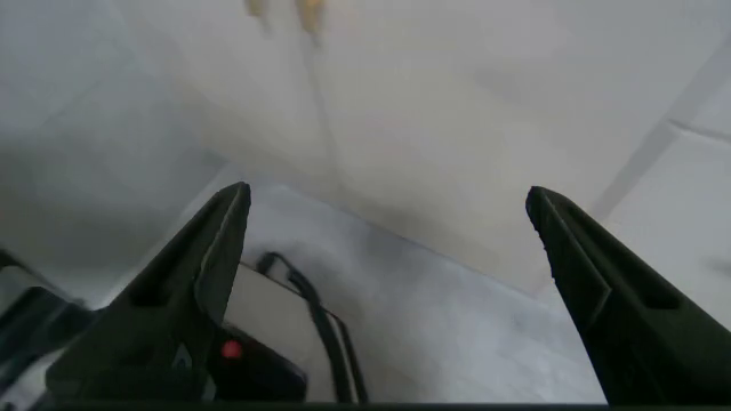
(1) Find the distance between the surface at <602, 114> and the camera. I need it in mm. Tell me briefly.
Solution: About 326 mm.
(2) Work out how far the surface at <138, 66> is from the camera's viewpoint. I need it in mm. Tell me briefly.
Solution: That's 739 mm.
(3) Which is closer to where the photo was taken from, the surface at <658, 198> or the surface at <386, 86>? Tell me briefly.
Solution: That's the surface at <658, 198>.
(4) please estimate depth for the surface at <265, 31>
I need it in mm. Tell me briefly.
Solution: The camera is 485 mm from the surface at <265, 31>.
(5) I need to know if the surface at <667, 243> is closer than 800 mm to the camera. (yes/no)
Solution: yes
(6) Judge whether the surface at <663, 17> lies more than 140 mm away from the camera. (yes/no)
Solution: yes
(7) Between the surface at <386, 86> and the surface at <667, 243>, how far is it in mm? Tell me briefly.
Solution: About 357 mm apart.
